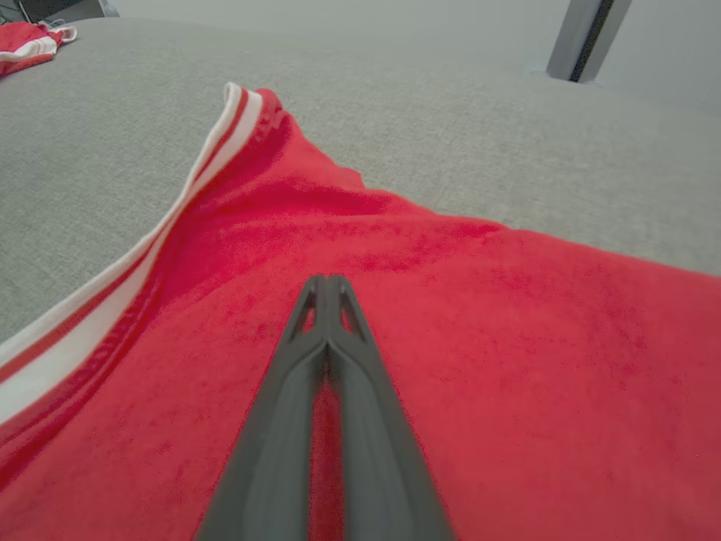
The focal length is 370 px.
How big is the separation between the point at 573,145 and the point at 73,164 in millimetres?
291

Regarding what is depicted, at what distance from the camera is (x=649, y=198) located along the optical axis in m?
0.181

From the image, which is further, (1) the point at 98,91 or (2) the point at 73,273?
(1) the point at 98,91

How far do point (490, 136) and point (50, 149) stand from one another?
274 mm

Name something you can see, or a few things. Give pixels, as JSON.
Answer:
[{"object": "red cloth", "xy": [526, 339]}]

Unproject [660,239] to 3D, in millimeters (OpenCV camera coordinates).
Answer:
(129, -13, 164)

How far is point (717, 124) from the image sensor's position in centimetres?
23.8

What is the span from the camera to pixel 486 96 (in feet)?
0.819

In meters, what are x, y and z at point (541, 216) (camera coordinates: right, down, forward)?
(0.082, -0.025, 0.171)

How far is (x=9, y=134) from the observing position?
0.230 m

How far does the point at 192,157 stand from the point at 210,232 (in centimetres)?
9.4

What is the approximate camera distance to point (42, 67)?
0.306 metres

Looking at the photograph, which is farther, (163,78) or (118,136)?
(163,78)

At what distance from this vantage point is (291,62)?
0.949ft

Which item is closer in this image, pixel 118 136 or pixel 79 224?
pixel 79 224

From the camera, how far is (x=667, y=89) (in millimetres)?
467

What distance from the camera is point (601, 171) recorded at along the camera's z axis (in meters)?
0.194

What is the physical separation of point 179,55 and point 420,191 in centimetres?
27.4
